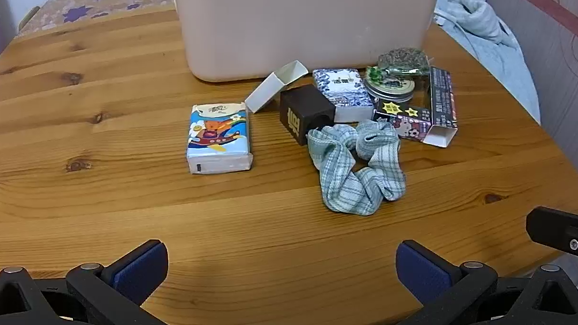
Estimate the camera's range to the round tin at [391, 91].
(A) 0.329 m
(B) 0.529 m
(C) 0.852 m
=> A
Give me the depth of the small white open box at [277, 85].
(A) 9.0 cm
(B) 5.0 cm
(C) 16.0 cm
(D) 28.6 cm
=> D
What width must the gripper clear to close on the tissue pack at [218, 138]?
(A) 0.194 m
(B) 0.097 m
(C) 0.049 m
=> C
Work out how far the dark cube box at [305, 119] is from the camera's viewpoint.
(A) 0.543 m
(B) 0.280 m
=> B
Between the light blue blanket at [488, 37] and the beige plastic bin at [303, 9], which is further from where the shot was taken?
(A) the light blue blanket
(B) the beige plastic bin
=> A
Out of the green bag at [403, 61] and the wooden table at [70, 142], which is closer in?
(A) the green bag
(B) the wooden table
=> B
